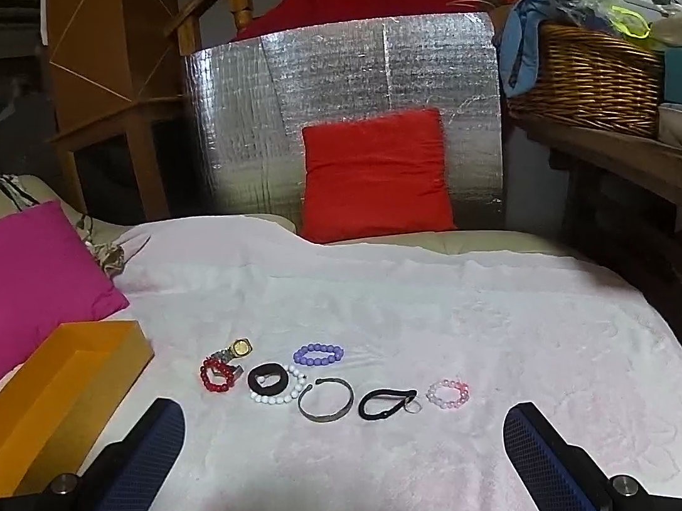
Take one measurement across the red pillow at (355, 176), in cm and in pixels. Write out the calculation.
Physical size ≈ 39.8 cm
Edge pixels: (305, 182), (445, 168)
Size in the image = √((445 - 305)² + (182 - 168)²) = 141 px
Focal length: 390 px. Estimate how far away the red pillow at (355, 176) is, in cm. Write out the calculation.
Depth = focal length · physical size / size in the image = 390 · 39.8 / 141 = 110.1 cm
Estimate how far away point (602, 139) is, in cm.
54.4
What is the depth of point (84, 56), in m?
0.874
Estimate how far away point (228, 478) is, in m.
0.335
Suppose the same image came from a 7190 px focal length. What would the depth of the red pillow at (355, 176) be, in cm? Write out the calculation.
Depth = focal length · physical size / size in the image = 7190 · 39.8 / 141 = 2029.5 cm
